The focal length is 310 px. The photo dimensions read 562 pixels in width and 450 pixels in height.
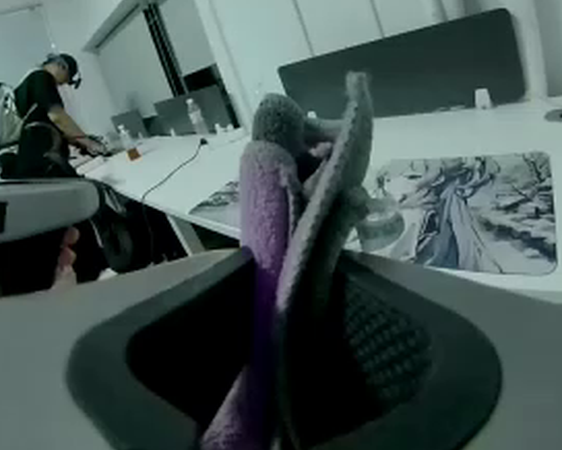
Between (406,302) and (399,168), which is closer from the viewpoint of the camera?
(406,302)

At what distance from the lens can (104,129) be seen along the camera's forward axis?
118.66 inches

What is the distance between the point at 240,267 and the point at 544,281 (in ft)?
1.232

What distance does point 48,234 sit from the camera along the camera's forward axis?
19.9cm

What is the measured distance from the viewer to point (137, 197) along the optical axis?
43.87 inches

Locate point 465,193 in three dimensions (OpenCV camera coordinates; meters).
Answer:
(0.312, -0.036, 0.493)

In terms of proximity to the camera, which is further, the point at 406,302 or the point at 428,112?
the point at 428,112

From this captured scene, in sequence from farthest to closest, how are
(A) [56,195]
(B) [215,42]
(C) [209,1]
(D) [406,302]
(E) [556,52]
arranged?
(B) [215,42]
(C) [209,1]
(E) [556,52]
(A) [56,195]
(D) [406,302]

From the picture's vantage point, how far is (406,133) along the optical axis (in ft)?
2.541

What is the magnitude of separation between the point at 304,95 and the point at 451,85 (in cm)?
52.3

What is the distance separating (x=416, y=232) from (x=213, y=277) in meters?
0.446

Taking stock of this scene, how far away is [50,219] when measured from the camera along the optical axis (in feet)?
0.562

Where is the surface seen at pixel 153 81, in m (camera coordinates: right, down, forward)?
(-1.042, -1.075, 2.209)

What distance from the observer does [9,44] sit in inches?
85.53

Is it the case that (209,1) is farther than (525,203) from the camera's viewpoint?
Yes

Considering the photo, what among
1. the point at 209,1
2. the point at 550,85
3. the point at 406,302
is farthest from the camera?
the point at 209,1

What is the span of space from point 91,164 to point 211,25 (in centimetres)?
134.0

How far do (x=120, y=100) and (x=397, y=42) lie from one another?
2.950 m

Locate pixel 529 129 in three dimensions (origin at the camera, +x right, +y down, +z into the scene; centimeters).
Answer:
(53.1, -15.9, 53.9)

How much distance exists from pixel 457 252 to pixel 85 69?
3621 mm

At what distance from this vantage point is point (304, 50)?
3.463 ft

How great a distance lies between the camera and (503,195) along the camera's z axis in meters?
0.447

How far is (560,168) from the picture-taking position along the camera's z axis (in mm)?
417
